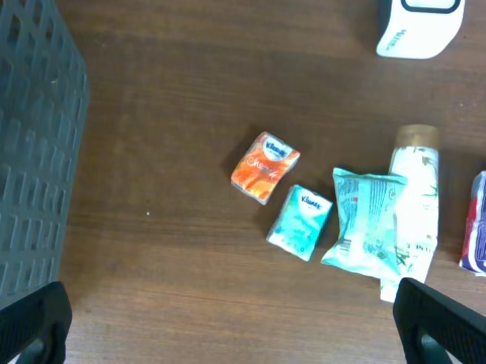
[request] what is distance between the spot at pixel column 215, row 22 and the spot at pixel column 453, row 160
1: 12 centimetres
2: 67 centimetres
3: 21 centimetres
4: 37 centimetres
[reply] 4: 37 centimetres
[request] Depth of the spot at pixel column 113, row 103 from the viewer?
1: 26 centimetres
2: 43 centimetres
[reply] 2: 43 centimetres
[request] Distance between the spot at pixel column 113, row 103 and the spot at pixel column 436, row 46 please
1: 25 centimetres
2: 43 centimetres
3: 76 centimetres
[reply] 2: 43 centimetres
[request] Checking: how far is the spot at pixel column 453, row 160 from my camera right now?
1: 67 centimetres
2: 29 centimetres
3: 44 centimetres
[reply] 3: 44 centimetres
[request] checking depth order, the spot at pixel column 19, row 241 or the spot at pixel column 215, row 22 nearer the camera?
1: the spot at pixel column 215, row 22
2: the spot at pixel column 19, row 241
[reply] 2: the spot at pixel column 19, row 241
[request] Where along the depth axis is the spot at pixel column 436, row 46, counting from the camera?
1: 44 centimetres
2: 31 centimetres
3: 62 centimetres
[reply] 1: 44 centimetres
